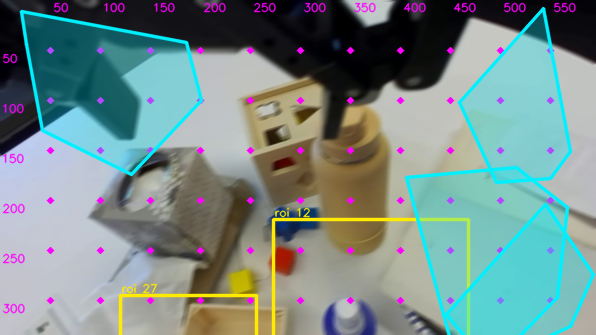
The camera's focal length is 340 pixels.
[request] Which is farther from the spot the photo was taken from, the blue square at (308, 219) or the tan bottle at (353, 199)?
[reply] The blue square
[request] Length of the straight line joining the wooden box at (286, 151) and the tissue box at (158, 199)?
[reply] Roughly 18.2cm
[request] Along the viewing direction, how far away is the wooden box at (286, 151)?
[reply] Roughly 49.2cm
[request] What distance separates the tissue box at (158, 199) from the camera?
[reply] Roughly 42.6cm
